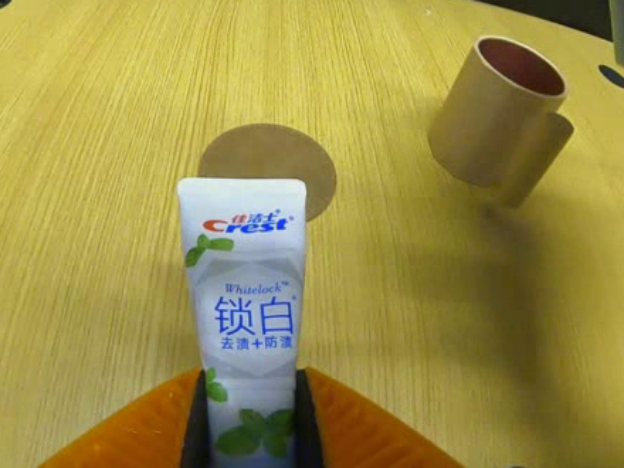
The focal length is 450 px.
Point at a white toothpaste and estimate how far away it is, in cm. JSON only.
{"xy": [244, 301], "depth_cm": 12.8}
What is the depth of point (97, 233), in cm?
24.7
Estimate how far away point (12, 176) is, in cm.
26.5
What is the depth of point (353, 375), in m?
0.208
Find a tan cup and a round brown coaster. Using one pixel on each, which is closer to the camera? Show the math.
Tan cup: at (499, 115), depth ≈ 25.8 cm
Round brown coaster: at (268, 163), depth ≈ 29.2 cm
Comparison: 25.8 < 29.2
Closer: tan cup
